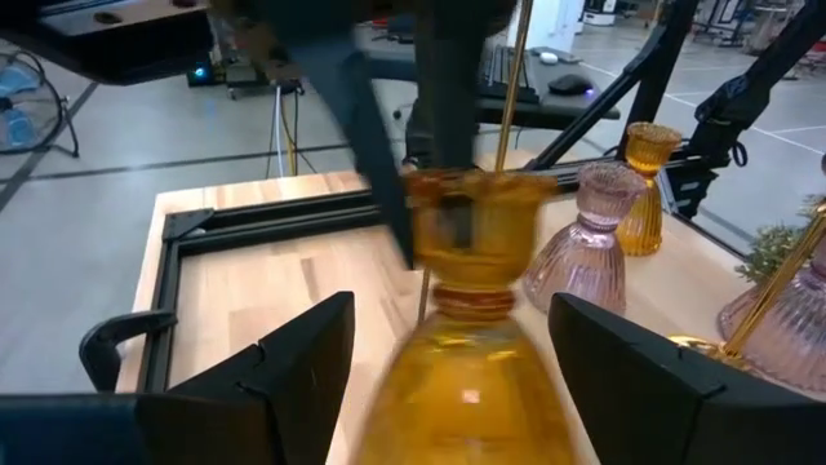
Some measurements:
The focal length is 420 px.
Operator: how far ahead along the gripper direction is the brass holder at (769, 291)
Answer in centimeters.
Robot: 7.9 cm forward.
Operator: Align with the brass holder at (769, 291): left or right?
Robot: Right, judging by the image.
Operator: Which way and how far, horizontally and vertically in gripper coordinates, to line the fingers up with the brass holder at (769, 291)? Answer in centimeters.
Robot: It's 15.6 cm right and 3.6 cm down.
